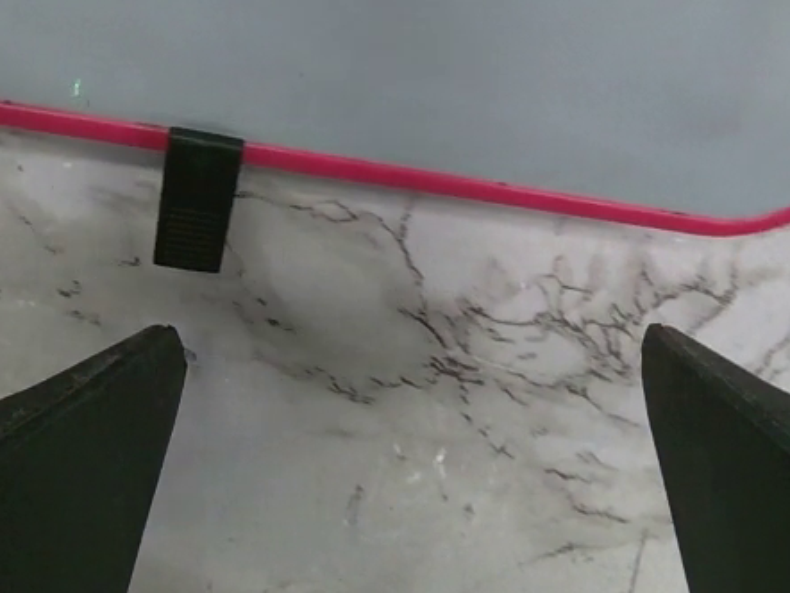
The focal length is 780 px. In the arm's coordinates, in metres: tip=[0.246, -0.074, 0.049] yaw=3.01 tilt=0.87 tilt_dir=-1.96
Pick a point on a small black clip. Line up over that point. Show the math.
Small black clip: at (197, 200)
Spot straight below the gripper: (368, 318)
Error right in the image ≈ -0.039 m
Error up in the image ≈ 0.027 m
Image right, in the arm's axes = (cos(yaw), sin(yaw)) = (cos(3.01), sin(3.01)) = (-0.991, 0.131)
Image up, in the arm's axes = (-sin(yaw), cos(yaw)) = (-0.131, -0.991)
Move = error right · image right + error up · image up = -0.039 · (-0.991, 0.131) + 0.027 · (-0.131, -0.991) = (0.035, -0.032) m
New position = tip + move = (0.246, -0.074) + (0.035, -0.032) = (0.281, -0.106) m
Length of the move = √(0.035² + (-0.032)²) = 0.047 m
Lined up before moving (within 0.02 m)? 0.047 ≥ 0.02, so no
